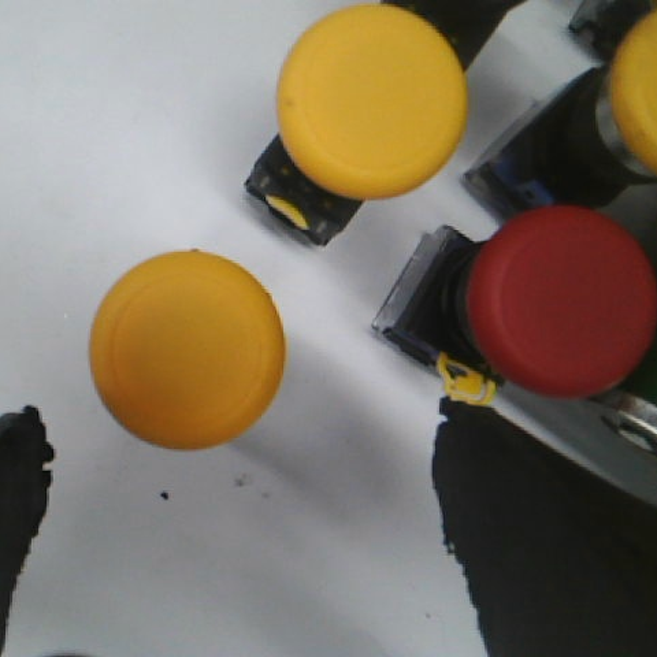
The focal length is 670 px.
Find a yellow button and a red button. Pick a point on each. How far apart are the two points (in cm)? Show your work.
Yellow button: pixel (371, 99), depth ≈ 13.3 cm
Red button: pixel (563, 300), depth ≈ 13.4 cm
Difference across the image ≈ 5.5 cm
Depth difference = 13.4 − 13.3 = 0.1 cm
Straight-line distance = √(difference across the image² + depth difference²) = √(5.5² + 0.1²) = 5.5 cm
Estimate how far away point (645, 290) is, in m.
0.135
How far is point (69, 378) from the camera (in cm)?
20.3
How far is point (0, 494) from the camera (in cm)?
9.9
